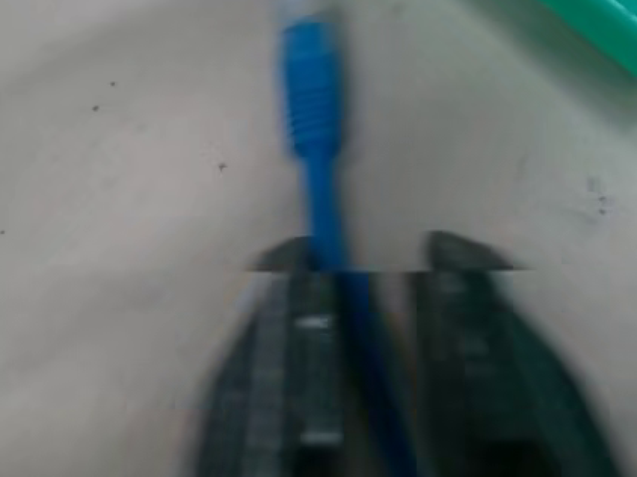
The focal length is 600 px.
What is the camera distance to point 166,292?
4.14 inches

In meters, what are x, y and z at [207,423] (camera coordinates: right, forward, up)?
(-0.013, 0.070, -0.021)

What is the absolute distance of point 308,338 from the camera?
74 mm

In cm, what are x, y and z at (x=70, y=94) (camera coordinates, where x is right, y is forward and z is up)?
(-5.2, 12.2, 3.0)

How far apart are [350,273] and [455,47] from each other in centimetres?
5.4

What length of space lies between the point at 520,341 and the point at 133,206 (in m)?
0.073

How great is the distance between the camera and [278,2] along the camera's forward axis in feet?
0.410

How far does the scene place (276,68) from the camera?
0.393 feet

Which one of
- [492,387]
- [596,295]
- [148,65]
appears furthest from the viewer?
[148,65]

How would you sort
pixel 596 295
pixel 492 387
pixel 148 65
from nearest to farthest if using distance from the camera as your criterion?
pixel 492 387, pixel 596 295, pixel 148 65

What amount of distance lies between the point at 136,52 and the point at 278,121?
37 mm

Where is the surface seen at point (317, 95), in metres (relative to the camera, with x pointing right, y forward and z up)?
(0.000, 0.111, 0.027)

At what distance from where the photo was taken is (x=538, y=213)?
0.343 feet

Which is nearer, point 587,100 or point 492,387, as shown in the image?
point 492,387

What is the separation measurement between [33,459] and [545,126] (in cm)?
10.5

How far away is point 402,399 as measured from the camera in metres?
0.089

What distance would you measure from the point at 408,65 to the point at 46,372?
8.7 centimetres

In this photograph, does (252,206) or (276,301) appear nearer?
(276,301)

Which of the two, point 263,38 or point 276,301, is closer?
point 276,301

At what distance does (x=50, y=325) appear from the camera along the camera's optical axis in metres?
0.104

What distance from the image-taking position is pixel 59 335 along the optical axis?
0.340 feet

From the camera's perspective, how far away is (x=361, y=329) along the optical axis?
0.091 m

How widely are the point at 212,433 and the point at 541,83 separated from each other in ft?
0.287
